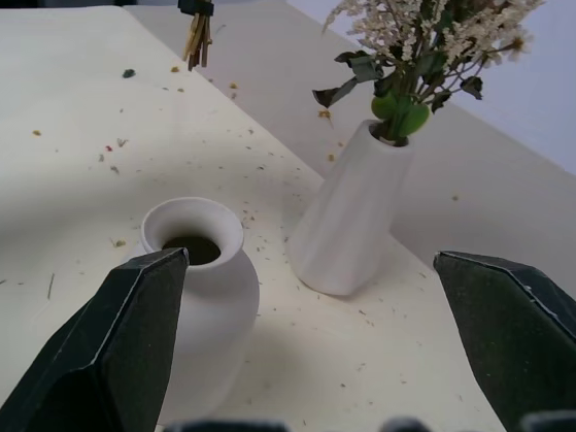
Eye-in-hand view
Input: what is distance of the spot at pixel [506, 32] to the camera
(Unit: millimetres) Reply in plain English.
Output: It's roughly 235 millimetres from the lens.
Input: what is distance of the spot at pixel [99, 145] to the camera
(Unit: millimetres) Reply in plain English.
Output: It's roughly 414 millimetres from the lens.
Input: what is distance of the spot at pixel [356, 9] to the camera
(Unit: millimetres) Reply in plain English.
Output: It's roughly 235 millimetres from the lens.
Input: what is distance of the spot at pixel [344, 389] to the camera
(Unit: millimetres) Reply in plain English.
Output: It's roughly 285 millimetres from the lens.
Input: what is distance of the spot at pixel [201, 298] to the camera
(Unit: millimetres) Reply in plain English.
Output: It's roughly 178 millimetres from the lens.
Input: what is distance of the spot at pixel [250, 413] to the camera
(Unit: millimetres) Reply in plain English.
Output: It's roughly 254 millimetres from the lens.
